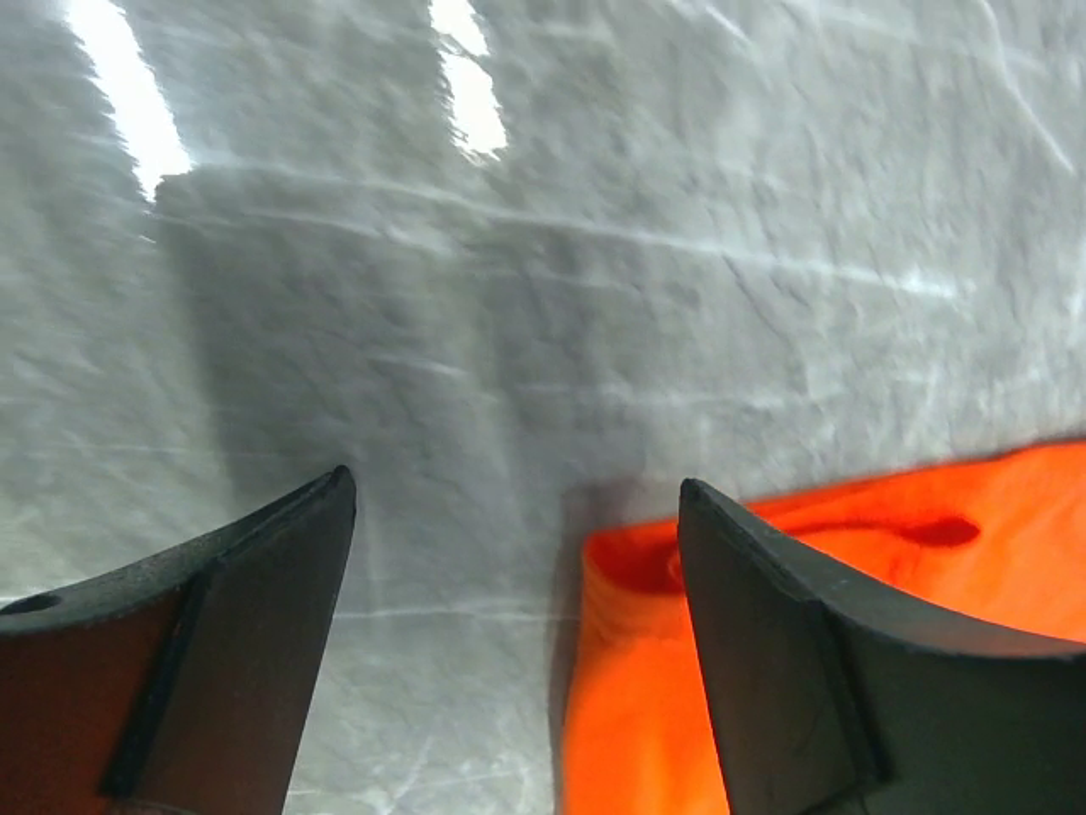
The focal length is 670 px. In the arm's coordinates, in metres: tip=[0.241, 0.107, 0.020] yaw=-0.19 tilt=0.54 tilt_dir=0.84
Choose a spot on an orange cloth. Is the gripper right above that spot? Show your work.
Orange cloth: pixel (981, 539)
Going straight down, the gripper lands at: (500, 464)
Gap right in the image ≈ 0.159 m
Gap up in the image ≈ -0.047 m
Image right, in the arm's axes = (cos(yaw), sin(yaw)) = (cos(-0.19), sin(-0.19)) = (0.982, -0.189)
Image up, in the arm's axes = (-sin(yaw), cos(yaw)) = (0.189, 0.982)
Move = gap right · image right + gap up · image up = 0.159 · (0.982, -0.189) + (-0.047) · (0.189, 0.982) = (0.147, -0.076) m
Goal = tip + move = (0.241, 0.107) + (0.147, -0.076) = (0.388, 0.031) m
Length of the move = √(0.147² + (-0.076)²) = 0.165 m
Lined up (within 0.02 m)? 0.165 ≥ 0.02, so no
